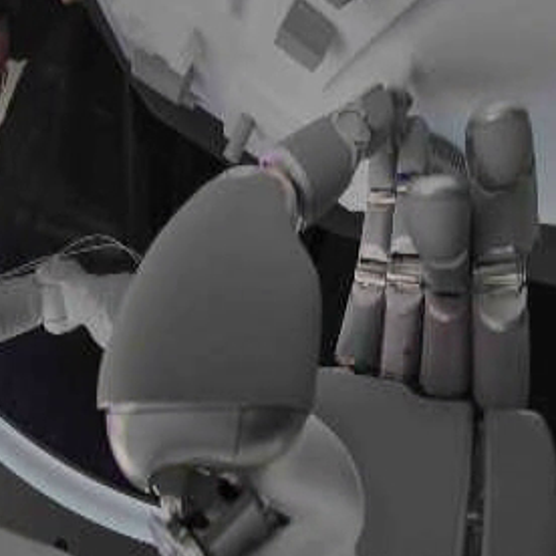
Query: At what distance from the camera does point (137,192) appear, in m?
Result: Approx. 1.339 m.
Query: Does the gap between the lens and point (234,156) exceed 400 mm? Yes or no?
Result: No.
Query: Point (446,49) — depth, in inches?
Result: Approx. 3.1 in.
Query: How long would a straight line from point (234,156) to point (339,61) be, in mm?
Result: Approx. 143 mm.
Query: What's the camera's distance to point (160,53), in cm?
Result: Approx. 20.2 cm.
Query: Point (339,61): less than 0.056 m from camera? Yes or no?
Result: No.
